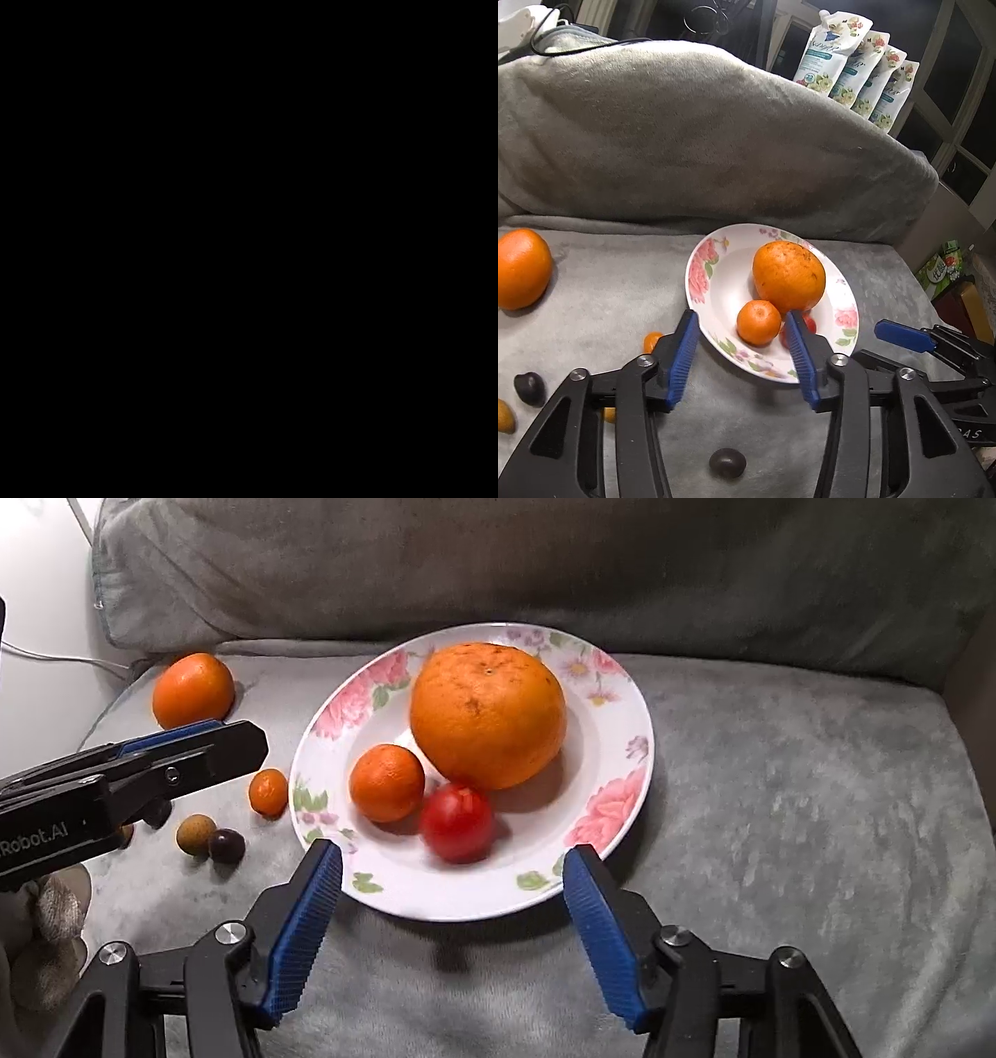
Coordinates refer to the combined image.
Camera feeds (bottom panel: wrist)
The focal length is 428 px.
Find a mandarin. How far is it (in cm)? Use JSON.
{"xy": [386, 782], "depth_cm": 19.0}
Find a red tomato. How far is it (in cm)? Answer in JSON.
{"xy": [457, 821], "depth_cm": 17.4}
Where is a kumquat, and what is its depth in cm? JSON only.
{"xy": [267, 791], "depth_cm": 22.8}
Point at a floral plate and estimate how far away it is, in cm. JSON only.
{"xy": [613, 690], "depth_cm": 20.1}
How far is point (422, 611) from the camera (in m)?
0.280
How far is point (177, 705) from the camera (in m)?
0.285
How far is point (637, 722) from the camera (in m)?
0.182
